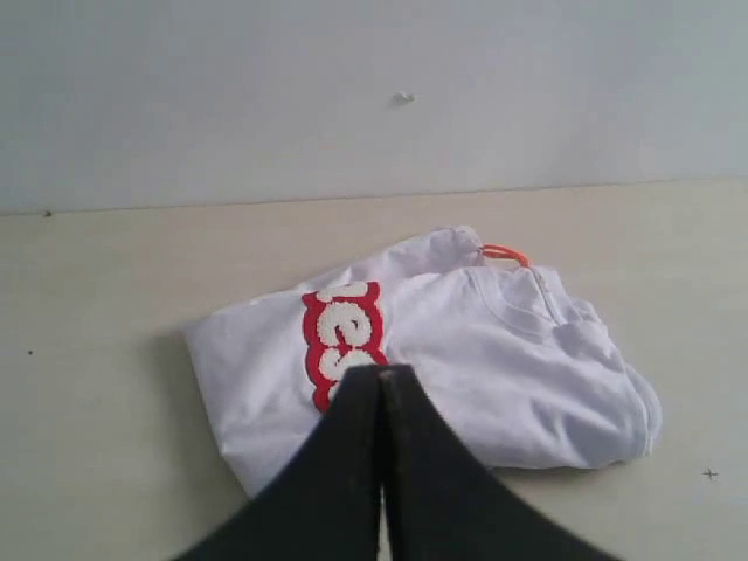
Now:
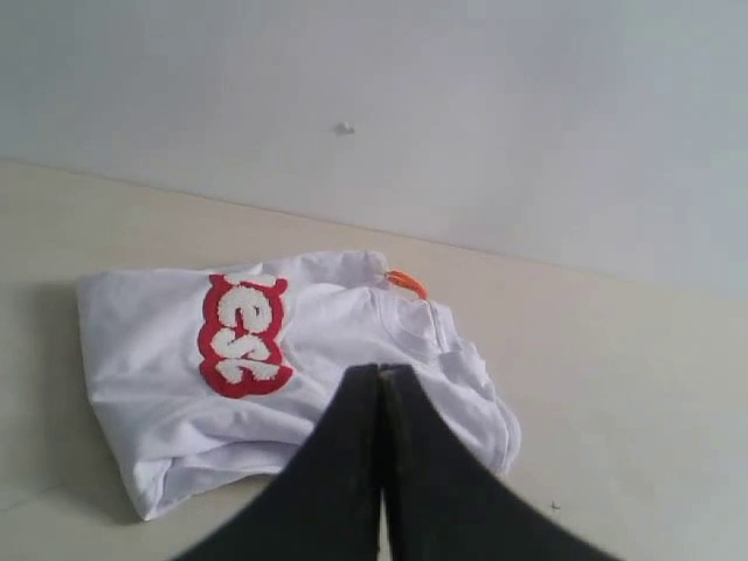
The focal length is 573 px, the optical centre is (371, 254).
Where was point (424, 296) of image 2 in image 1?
[525, 263]
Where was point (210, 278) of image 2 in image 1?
[304, 300]
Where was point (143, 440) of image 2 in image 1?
hidden
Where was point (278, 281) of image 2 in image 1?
[370, 285]
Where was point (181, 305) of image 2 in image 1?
[283, 335]
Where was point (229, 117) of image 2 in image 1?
[286, 120]
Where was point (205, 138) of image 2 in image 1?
[267, 147]
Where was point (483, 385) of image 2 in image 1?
[608, 355]
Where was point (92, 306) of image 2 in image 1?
[203, 354]
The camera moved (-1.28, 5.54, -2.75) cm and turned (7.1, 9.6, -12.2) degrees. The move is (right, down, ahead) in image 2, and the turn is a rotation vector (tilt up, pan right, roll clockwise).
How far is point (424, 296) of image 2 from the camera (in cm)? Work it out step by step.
In image 1: (525, 263)
Lens distortion: small
With the camera's turn undone = (525, 263) rotated by (-7.1, -9.6, 12.2) degrees = (415, 355)
Shift in y = 355 - 296 = 59 px
Pixels from centre = 355 - 254 = 101 px
Depth = (focal length * move down - pixels from centre * move ahead) / shift = (573 * 5.54 - 101 * (-2.75)) / 59 = (3174.42 - (-277.75)) / 59 = 3452.17 / 59 = 58.5 cm
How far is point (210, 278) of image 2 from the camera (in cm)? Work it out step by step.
In image 1: (304, 300)
Lens distortion: small
With the camera's turn undone = (304, 300) rotated by (-7.1, -9.6, 12.2) degrees = (186, 348)
Shift in y = 348 - 278 = 70 px
Pixels from centre = 348 - 254 = 94 px
Depth = (focal length * move down - pixels from centre * move ahead) / shift = (573 * 5.54 - 94 * (-2.75)) / 70 = (3174.42 - (-258.5)) / 70 = 3432.92 / 70 = 49.0 cm
